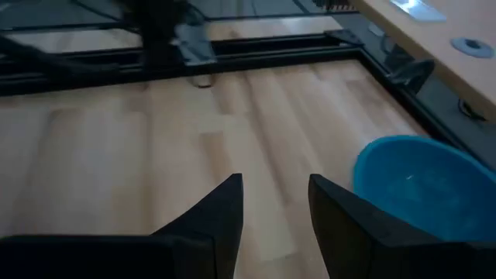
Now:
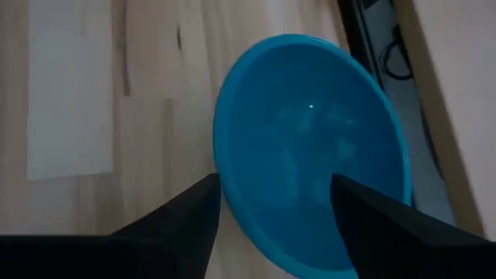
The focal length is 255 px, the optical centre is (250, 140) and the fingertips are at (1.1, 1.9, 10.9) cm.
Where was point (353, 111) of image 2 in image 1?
[445, 174]
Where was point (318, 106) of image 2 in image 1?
[415, 176]
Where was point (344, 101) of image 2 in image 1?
[434, 168]
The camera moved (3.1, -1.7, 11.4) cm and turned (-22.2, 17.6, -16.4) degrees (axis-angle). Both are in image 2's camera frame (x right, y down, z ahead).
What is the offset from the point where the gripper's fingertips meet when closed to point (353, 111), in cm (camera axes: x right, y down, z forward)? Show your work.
In image 1: (445, 174)
Lens distortion: small, but the point shifts too little to triangulate reliably
Depth by eye ≈ 20.2 cm
Right of the camera = (x - centre x) · depth / focal length = (353 - 250) · 20.2 / 255 = 8.2 cm
Down from the camera = (y - centre y) · depth / focal length = (111 - 140) · 20.2 / 255 = -2.3 cm
Offset = (right, down, depth) - fingertips = (8.2, -2.3, 20.2) - (1.1, 1.9, 10.9) = (7.1, -4.2, 9.3) cm
Would the fingertips close on that exact spot? no
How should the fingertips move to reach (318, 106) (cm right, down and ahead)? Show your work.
In image 1: (415, 176)
Lens distortion: small
Corrected for the turn = (415, 176) rotated by (22.2, -17.6, 16.4) degrees = (318, 108)
Disparity in y = 108 - 106 = 2 px, too small to triangulate
Depth by eye ≈ 20.1 cm
Right of the camera = (x - centre x) · depth / focal length = (318 - 250) · 20.1 / 255 = 5.4 cm
Down from the camera = (y - centre y) · depth / focal length = (106 - 140) · 20.1 / 255 = -2.7 cm
Offset = (right, down, depth) - fingertips = (5.4, -2.7, 20.1) - (1.1, 1.9, 10.9) = (4.3, -4.6, 9.2) cm
Would the fingertips close on that exact spot? no
